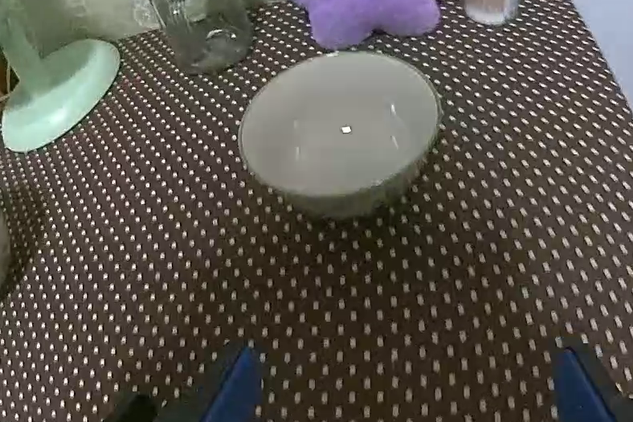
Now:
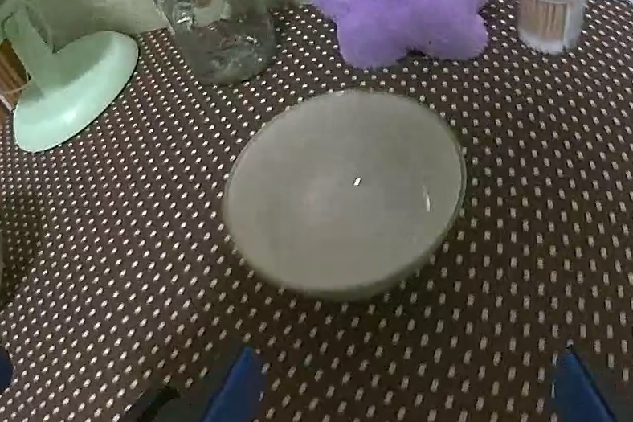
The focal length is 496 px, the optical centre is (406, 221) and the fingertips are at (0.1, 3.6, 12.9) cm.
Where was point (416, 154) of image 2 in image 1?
[397, 96]
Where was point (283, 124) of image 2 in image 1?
[276, 85]
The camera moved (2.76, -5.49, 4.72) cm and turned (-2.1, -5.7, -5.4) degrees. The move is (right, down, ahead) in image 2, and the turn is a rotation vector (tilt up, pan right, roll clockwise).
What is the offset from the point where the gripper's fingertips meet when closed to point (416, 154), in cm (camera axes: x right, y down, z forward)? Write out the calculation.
Same point in image 1: (397, 96)
Lens distortion: small
Without the rotation = (397, 96) rotated by (2.1, 5.7, 5.4) degrees = (459, 78)
Parallax in y = 78 - 154 = -76 px
Pixels from centre = 78 - 221 = -143 px
Depth = (focal length * move down - pixels from centre * move ahead) / parallax = (496 * (-5.49) - (-143) * 4.72) / (-76) = (-2723.04 - (-674.96)) / (-76) = -2048.08 / (-76) = 26.9 cm
Right of the camera = (x - centre x) * depth / focal length = (416 - 406) * 26.9 / 496 = 0.5 cm
Down from the camera = (y - centre y) * depth / focal length = (154 - 221) * 26.9 / 496 = -3.6 cm
Offset = (right, down, depth) - fingertips = (0.5, -3.6, 26.9) - (0.1, 3.6, 12.9) = (0.4, -7.2, 14.0) cm
Between the fingers? no
